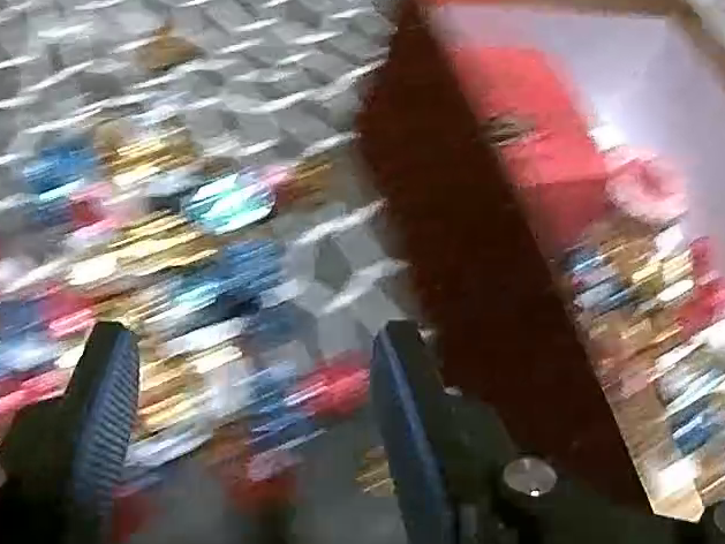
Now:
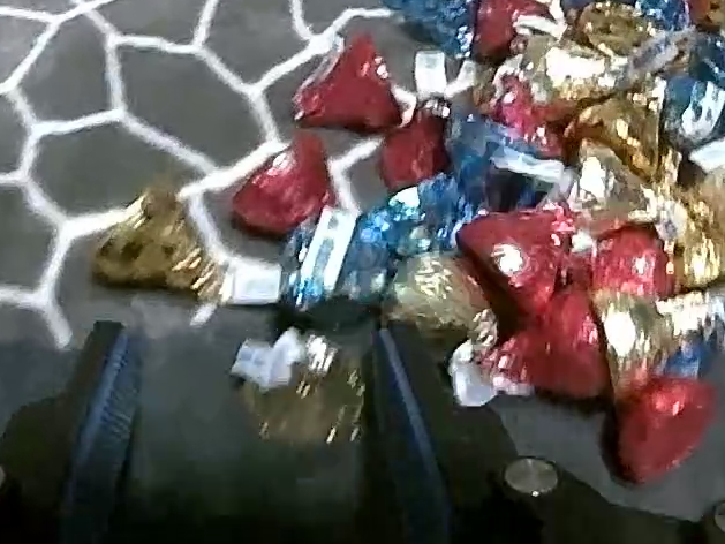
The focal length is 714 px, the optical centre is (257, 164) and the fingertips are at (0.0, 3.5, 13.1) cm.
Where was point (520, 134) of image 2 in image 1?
[49, 318]
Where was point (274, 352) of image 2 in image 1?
out of view
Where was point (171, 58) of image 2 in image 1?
out of view
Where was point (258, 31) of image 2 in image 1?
out of view
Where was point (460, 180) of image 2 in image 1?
[2, 348]
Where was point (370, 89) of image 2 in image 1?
out of view
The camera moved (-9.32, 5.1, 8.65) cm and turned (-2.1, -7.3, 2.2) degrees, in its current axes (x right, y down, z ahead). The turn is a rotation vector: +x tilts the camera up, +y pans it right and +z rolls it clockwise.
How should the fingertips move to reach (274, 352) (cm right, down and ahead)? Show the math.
In image 1: out of view, so can't triangulate
Depth ~ 11.8 cm
Right of the camera = (x - centre x) * depth / focal length = (274 - 257) * 11.8 / 714 = 0.3 cm
Down from the camera = (y - centre y) * depth / focal length = (352 - 164) * 11.8 / 714 = 3.1 cm
From the fingertips = (right, down, depth) - fingertips = (0.3, 3.1, 11.8) - (0.0, 3.5, 13.1) = (0.3, -0.4, -1.3) cm
Would closing now pinch that exact spot? yes
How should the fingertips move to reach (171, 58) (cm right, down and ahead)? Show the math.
In image 1: out of view, so can't triangulate
Depth ~ 18.1 cm
Right of the camera = (x - centre x) * depth / focal length = (171 - 257) * 18.1 / 714 = -2.2 cm
Down from the camera = (y - centre y) * depth / focal length = (58 - 164) * 18.1 / 714 = -2.7 cm
From the fingertips = (right, down, depth) - fingertips = (-2.2, -2.7, 18.1) - (0.0, 3.5, 13.1) = (-2.2, -6.2, 5.0) cm
Would closing now pinch that exact spot? no
